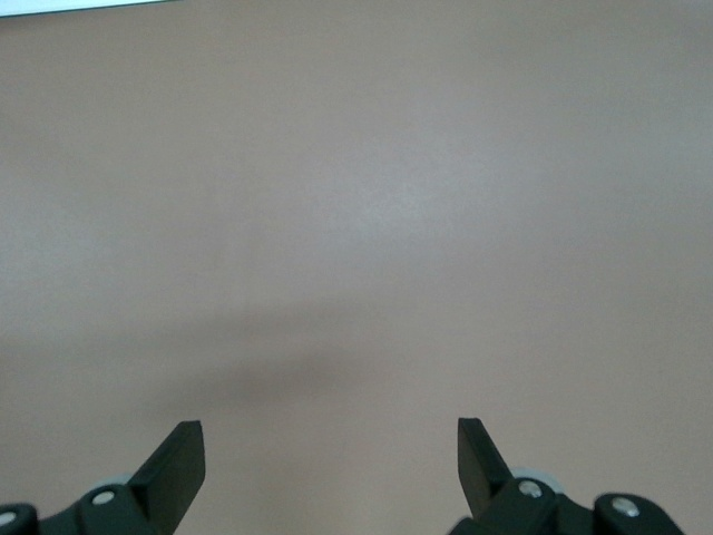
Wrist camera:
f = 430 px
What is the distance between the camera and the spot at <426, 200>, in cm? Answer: Its depth is about 62.9 centimetres.
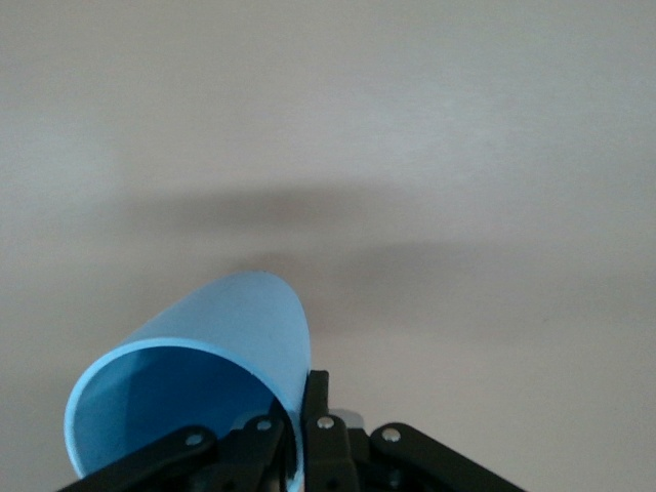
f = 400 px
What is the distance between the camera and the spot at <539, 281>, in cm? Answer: Its depth is about 29.8 centimetres.
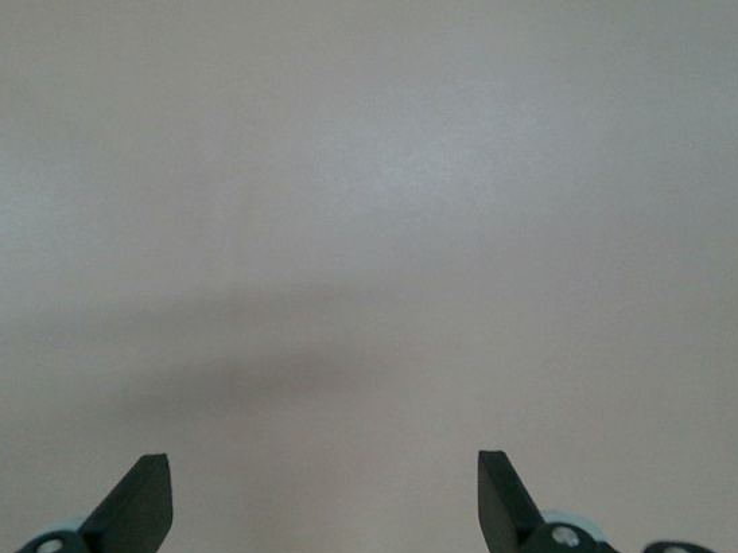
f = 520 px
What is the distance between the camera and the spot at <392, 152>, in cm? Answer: Its depth is about 60.4 centimetres.
